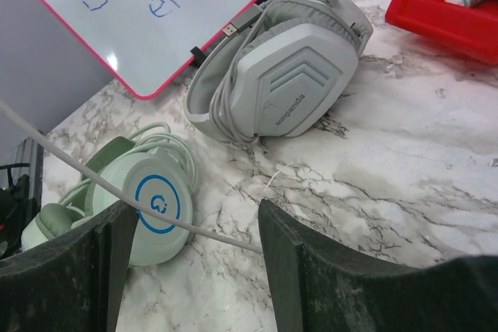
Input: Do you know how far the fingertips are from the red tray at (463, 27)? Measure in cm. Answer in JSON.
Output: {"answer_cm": 26.1}
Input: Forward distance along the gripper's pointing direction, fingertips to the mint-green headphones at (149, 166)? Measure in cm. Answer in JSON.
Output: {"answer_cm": 8.9}
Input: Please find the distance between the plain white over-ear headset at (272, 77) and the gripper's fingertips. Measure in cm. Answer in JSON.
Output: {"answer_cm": 15.0}
